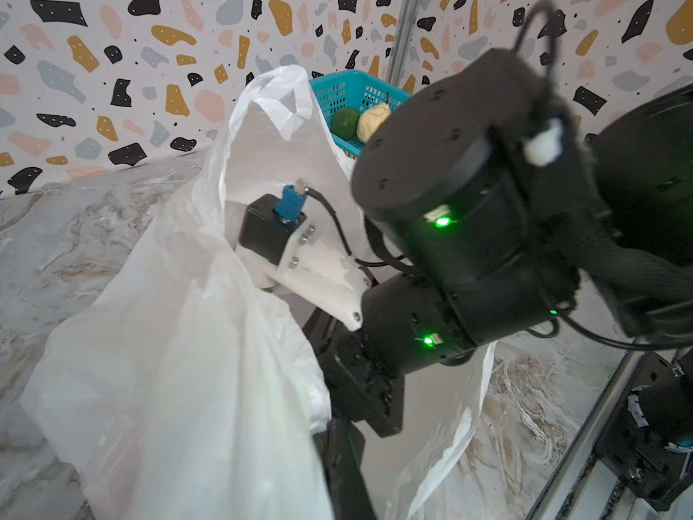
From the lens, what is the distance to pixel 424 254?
0.112 meters

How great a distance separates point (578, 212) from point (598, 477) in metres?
0.388

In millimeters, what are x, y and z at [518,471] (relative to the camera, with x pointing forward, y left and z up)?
(319, -187, -217)

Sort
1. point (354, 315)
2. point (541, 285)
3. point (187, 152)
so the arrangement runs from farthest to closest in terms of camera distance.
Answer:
point (187, 152) > point (354, 315) > point (541, 285)

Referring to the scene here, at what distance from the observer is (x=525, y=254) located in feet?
0.398

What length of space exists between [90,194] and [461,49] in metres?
0.790

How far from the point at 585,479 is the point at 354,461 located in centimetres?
41.4

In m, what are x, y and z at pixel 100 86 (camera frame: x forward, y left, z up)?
(0.451, 0.387, 0.255)

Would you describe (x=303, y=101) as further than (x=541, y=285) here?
Yes

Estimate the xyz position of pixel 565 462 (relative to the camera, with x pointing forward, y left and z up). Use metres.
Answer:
(0.333, -0.248, -0.215)

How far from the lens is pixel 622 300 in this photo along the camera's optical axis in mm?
116

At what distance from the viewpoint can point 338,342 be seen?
0.507ft

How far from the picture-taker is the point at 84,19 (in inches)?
15.87

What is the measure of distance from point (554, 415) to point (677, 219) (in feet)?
1.153

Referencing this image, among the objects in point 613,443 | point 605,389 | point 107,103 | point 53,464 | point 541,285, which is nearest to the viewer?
point 541,285

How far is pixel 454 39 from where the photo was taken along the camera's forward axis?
0.696 metres

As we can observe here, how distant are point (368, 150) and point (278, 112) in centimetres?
8.2

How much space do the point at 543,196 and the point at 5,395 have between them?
1.539 feet

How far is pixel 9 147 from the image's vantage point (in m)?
0.420

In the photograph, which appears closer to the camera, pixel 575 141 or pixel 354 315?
pixel 575 141

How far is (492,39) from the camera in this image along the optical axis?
0.645 m

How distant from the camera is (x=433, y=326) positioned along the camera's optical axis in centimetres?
15.5
